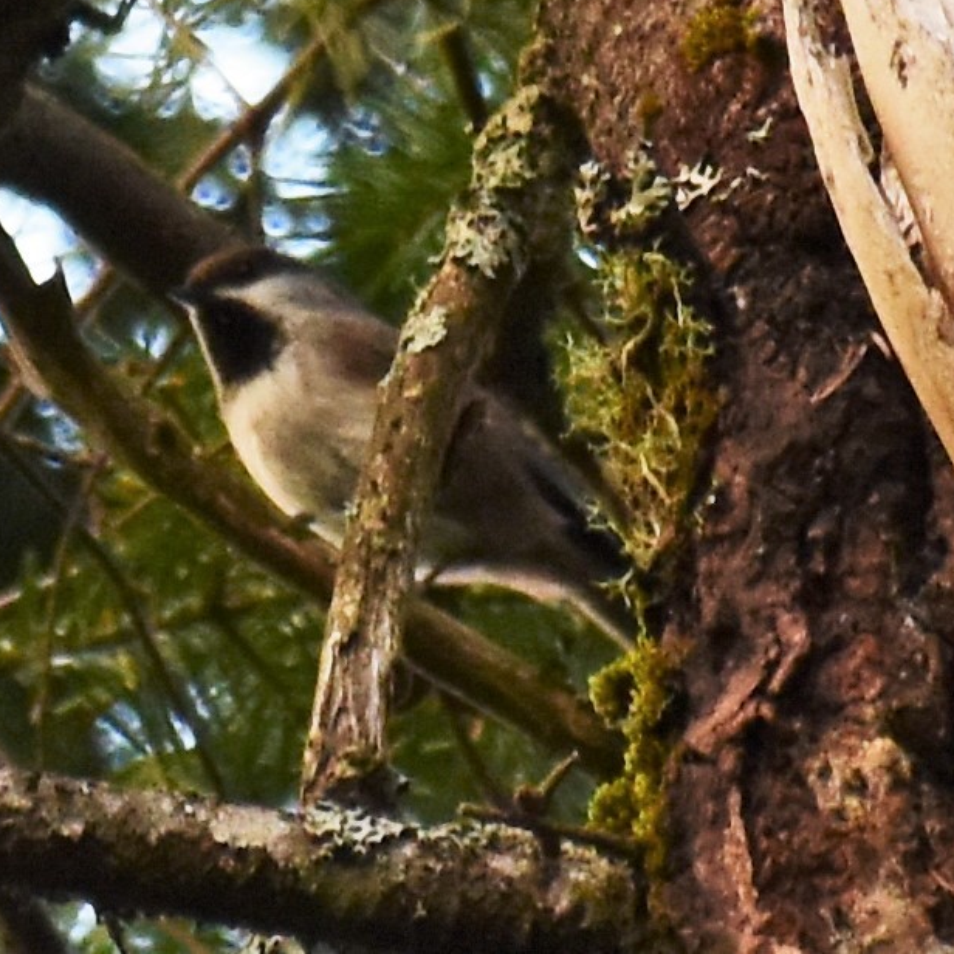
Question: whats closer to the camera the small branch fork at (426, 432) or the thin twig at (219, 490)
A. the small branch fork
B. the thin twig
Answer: A

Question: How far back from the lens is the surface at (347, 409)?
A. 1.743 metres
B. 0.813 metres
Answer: B

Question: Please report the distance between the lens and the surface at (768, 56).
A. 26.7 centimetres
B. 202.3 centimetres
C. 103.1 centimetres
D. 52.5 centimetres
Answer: D

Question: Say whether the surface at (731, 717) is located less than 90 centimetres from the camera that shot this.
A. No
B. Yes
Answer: B

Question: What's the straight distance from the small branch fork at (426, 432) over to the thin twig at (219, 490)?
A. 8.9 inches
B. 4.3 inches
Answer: B

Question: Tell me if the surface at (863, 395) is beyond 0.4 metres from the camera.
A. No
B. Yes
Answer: B

